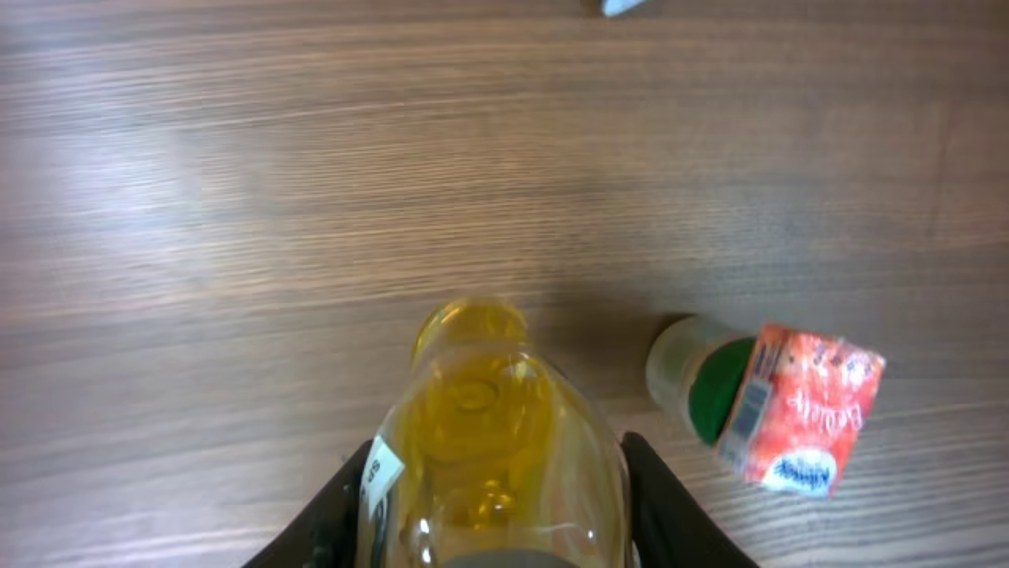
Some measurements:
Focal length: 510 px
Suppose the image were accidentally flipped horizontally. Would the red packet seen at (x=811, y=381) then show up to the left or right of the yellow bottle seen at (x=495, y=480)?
left
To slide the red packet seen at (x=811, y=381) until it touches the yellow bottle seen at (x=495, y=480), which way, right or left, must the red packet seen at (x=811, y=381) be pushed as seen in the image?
left
